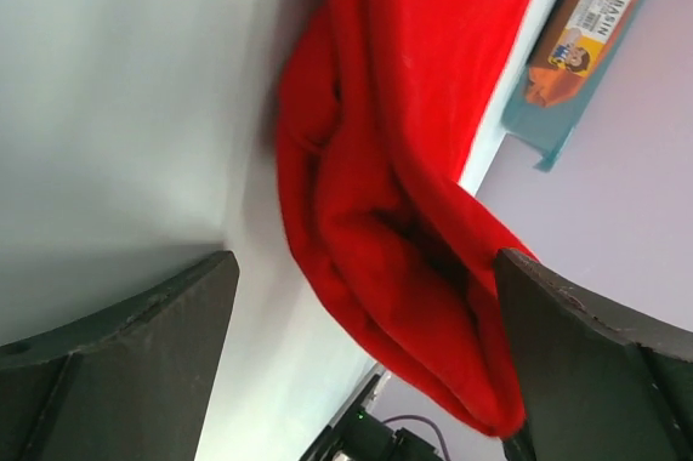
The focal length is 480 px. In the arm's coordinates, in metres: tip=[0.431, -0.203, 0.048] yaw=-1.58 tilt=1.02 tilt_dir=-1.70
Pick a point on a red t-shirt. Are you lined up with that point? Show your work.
Red t-shirt: at (388, 152)
Where the gripper would land, going straight down: (362, 260)
Offset right in the picture ≈ 0.018 m
Offset up in the picture ≈ 0.033 m
Picture right, in the arm's axes = (cos(yaw), sin(yaw)) = (cos(-1.58), sin(-1.58)) = (-0.009, -1.000)
Picture up, in the arm's axes = (-sin(yaw), cos(yaw)) = (1.000, -0.009)
Move = offset right · picture right + offset up · picture up = 0.018 · (-0.009, -1.000) + 0.033 · (1.000, -0.009) = (0.033, -0.018) m
New position = tip + move = (0.431, -0.203) + (0.033, -0.018) = (0.464, -0.221) m
Distance to move = √(0.033² + (-0.018)²) = 0.038 m
Lined up (within 0.02 m)? 0.038 ≥ 0.02, so no
